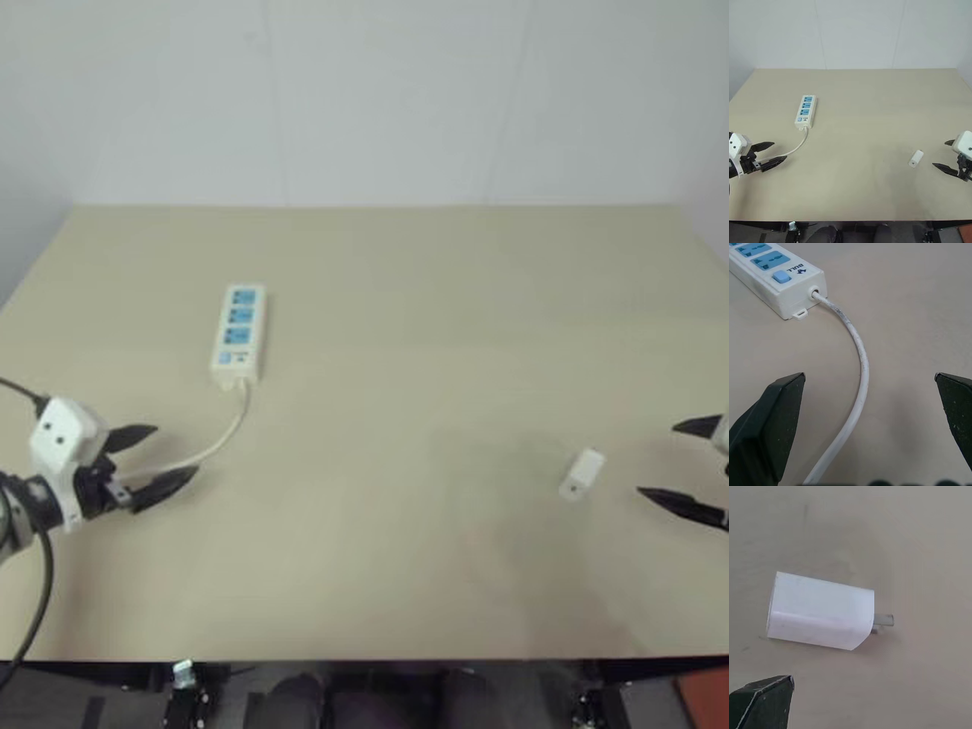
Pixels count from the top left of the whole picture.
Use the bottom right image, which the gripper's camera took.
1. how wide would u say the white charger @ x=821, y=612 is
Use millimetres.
It's about 28 millimetres across.
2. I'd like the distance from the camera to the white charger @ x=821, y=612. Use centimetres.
14.2 centimetres or so.
